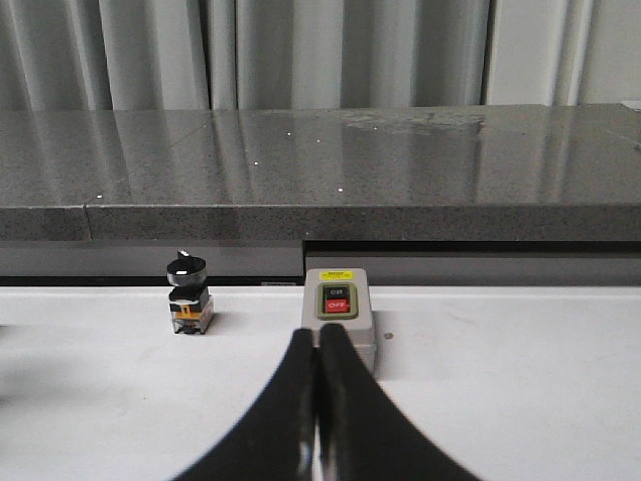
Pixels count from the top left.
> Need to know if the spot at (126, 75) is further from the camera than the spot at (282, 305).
yes
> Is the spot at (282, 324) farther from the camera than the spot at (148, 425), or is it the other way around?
the spot at (282, 324)
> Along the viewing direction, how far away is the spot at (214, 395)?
~0.389m
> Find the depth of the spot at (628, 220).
~0.485m
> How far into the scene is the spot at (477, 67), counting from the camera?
~1.060m
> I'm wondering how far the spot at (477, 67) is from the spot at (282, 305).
~0.796m
